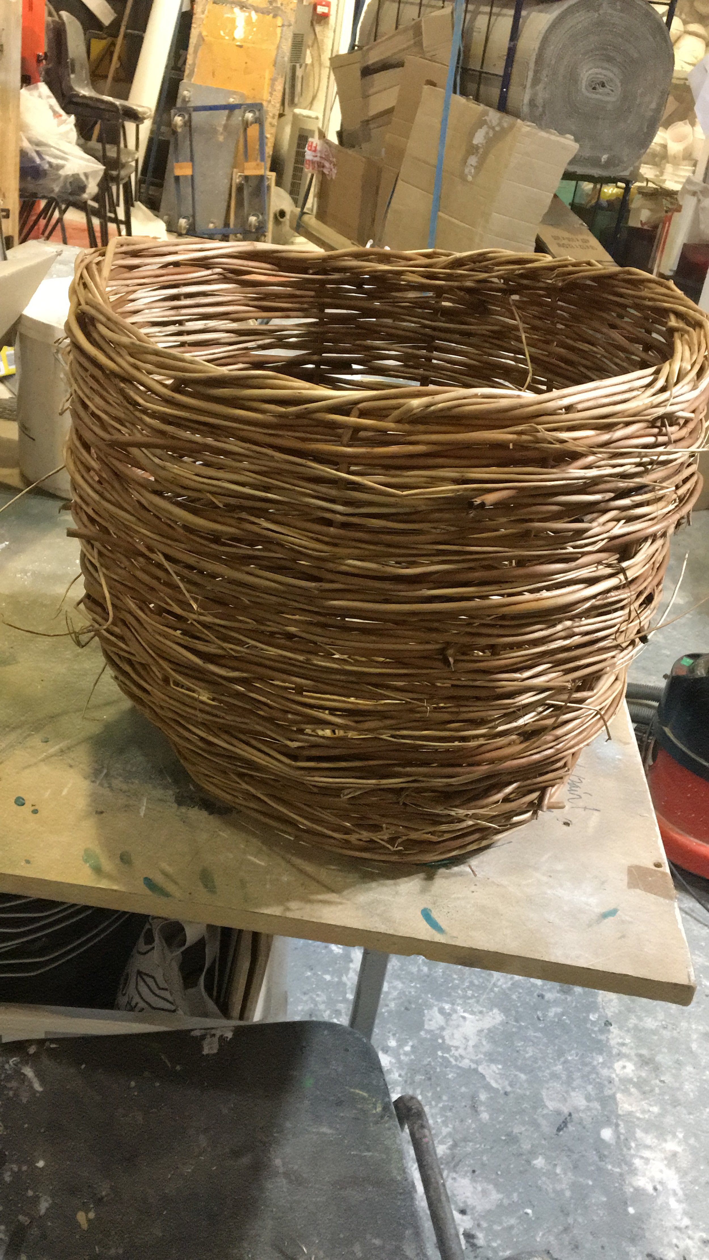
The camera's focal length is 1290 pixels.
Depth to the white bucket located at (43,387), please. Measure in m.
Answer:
Approx. 1.388 m.
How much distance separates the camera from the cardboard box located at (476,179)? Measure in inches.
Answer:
Approx. 109.3 in.
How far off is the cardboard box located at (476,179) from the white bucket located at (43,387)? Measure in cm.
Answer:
Approx. 166.8 cm.
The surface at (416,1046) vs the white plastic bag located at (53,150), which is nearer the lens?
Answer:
The surface at (416,1046).
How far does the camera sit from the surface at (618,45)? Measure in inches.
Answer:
Approx. 107.7 in.
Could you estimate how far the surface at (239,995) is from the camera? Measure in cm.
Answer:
Approx. 130.6 cm.
